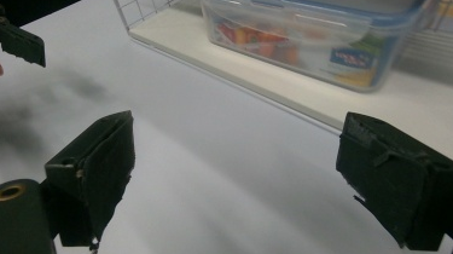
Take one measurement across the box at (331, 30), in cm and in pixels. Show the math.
Real size ~ 18.4 cm
Edge pixels: (207, 30), (414, 30)
Size in pixels = 414 - 207 = 207 px
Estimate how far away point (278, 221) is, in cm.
16.7
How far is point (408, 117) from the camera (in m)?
0.19
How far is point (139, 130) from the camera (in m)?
0.24
